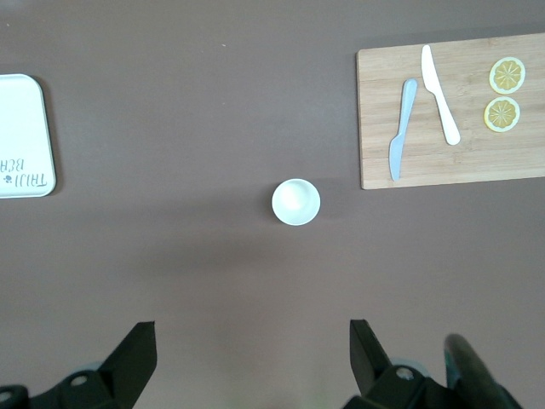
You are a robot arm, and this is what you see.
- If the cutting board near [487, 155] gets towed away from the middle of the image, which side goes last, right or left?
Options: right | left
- left
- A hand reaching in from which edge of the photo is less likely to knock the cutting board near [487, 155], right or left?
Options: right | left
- left
